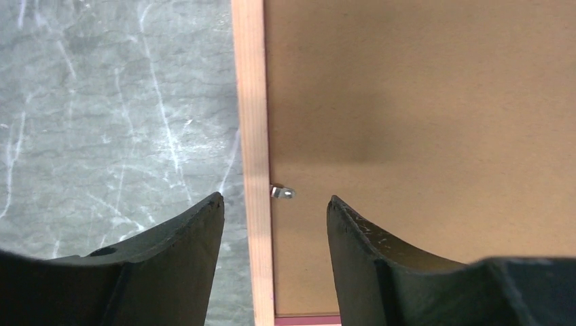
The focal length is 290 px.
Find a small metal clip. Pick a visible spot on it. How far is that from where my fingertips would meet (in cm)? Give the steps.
Where the fingertips would meet: at (275, 199), depth ~ 14.9 cm
Small metal clip: at (282, 193), depth ~ 20.7 cm
Ahead = object depth - fingertip depth = 20.7 - 14.9 = 5.8 cm
Right of the fingertips ~ 0.3 cm
Down from the fingertips ~ 0.3 cm
Distance = sqrt(ahead**2 + right**2 + down**2) = sqrt(5.8**2 + 0.3**2 + 0.3**2) = 5.8 cm
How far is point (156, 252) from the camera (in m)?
0.07
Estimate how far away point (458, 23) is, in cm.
16.4
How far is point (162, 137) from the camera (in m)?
0.19
